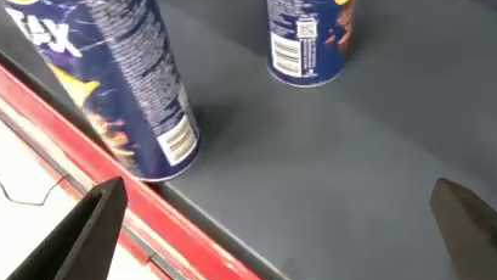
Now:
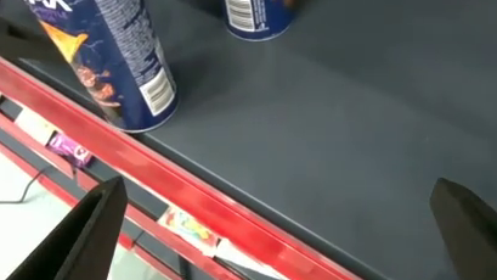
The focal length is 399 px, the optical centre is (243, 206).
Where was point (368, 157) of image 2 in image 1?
[418, 239]
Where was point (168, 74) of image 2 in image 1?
[191, 120]
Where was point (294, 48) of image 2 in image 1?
[338, 97]
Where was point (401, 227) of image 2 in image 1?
out of view
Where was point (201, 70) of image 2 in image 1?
[230, 113]
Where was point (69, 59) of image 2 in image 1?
[80, 104]
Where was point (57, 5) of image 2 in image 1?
[65, 49]
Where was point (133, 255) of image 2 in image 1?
[148, 273]
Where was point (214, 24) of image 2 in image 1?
[254, 63]
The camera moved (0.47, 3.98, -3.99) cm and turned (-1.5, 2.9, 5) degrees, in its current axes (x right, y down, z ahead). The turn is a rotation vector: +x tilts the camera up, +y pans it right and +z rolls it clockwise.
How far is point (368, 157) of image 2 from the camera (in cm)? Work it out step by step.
Match in image 1: (418, 239)
Lens distortion: small
Corrected for the turn = (418, 239) rotated by (1.5, -2.9, -5) degrees = (396, 214)
Parallax in y = 214 − 157 = 57 px
Pixels from centre = 214 − 206 = 8 px
Depth = (focal length × move down − pixels from centre × move ahead) ÷ parallax = (399 × 3.98 − 8 × (-3.99)) ÷ 57 = (1588.02 − (-31.92)) ÷ 57 = 1619.94 ÷ 57 = 28.4 cm
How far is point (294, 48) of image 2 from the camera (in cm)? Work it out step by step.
Match in image 1: (338, 97)
Lens distortion: small
Corrected for the turn = (338, 97) rotated by (1.5, -2.9, -5) degrees = (307, 80)
Parallax in y = 80 − 48 = 32 px
Pixels from centre = 80 − 206 = -126 px
Depth = (focal length × move down − pixels from centre × move ahead) ÷ parallax = (399 × 3.98 − (-126) × (-3.99)) ÷ 32 = (1588.02 − 502.74) ÷ 32 = 1085.28 ÷ 32 = 33.9 cm
